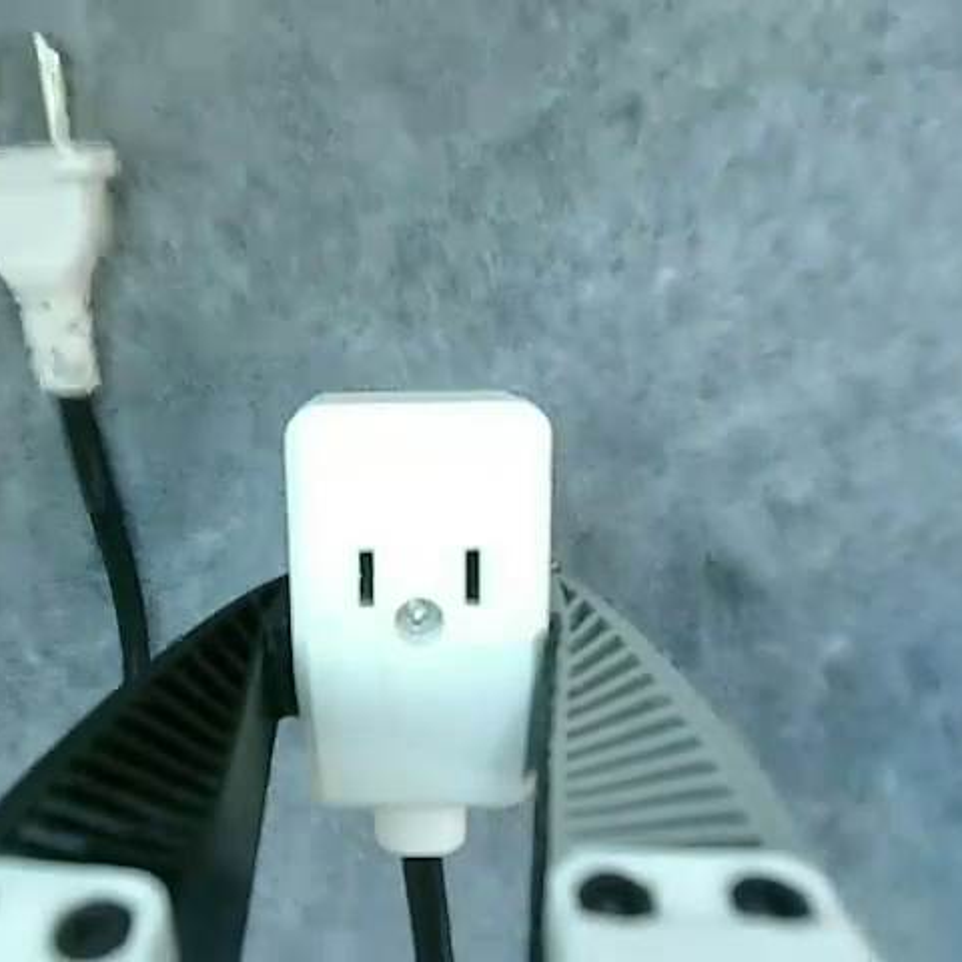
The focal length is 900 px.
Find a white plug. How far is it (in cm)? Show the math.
Location: (417, 492)
Edges: (293, 624), (546, 624)
Apparent size = 546 - 293 = 253 px
Physical size ~ 3.2 cm
Depth = focal length * physical size / apparent size = 900 * 3.2 / 253 = 11.4 cm
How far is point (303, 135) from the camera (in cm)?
13.6
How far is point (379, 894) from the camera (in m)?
0.180
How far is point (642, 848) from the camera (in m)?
0.080
